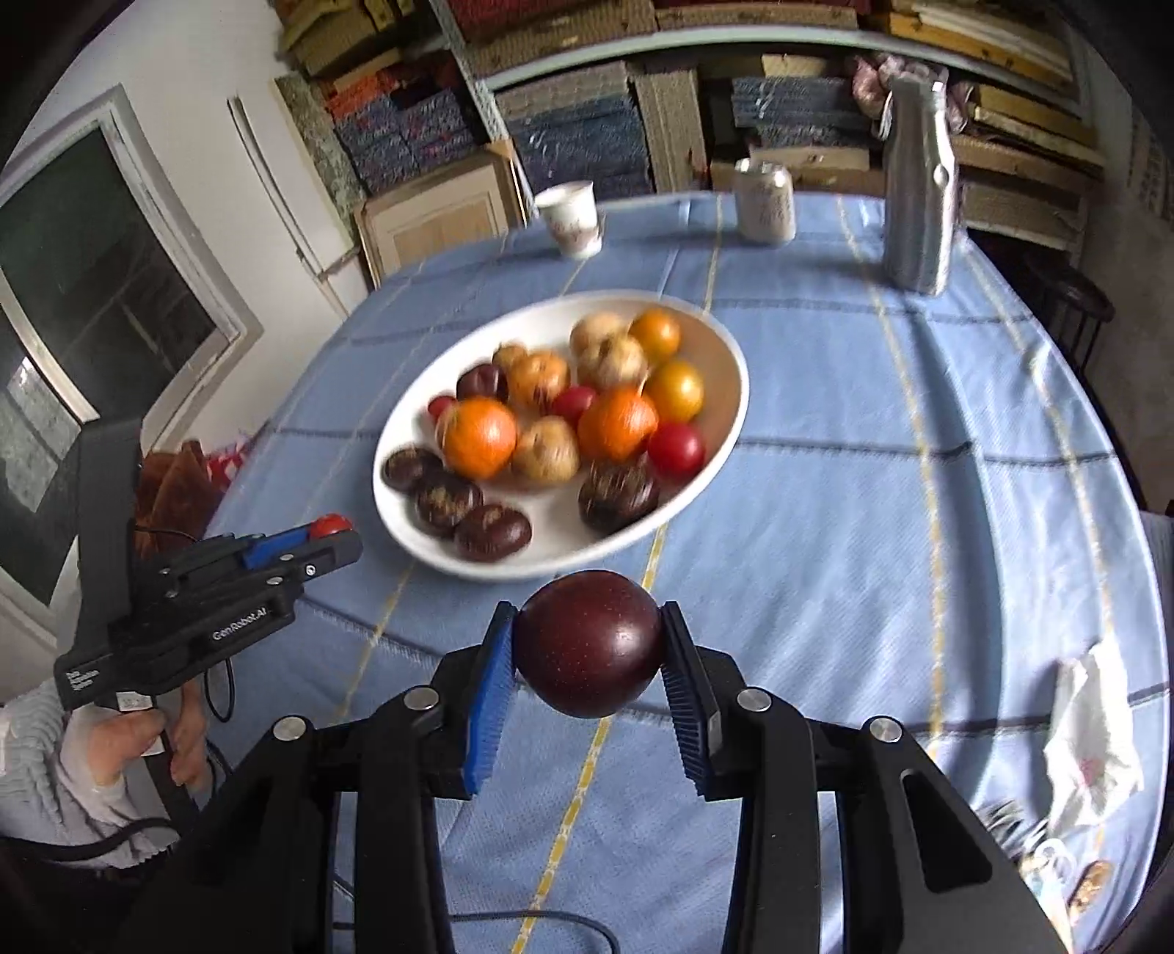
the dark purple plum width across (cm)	3.9
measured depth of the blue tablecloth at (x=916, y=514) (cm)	20.4
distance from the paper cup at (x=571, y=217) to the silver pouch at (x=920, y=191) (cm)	37.2
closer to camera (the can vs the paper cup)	can
